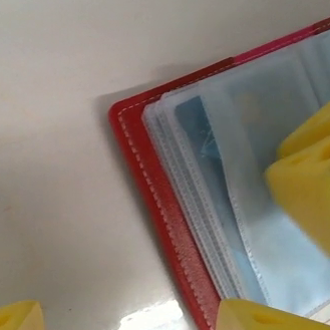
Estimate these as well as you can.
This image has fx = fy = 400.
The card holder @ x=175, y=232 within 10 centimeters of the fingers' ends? Yep
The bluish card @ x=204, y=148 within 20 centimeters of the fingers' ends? Yep
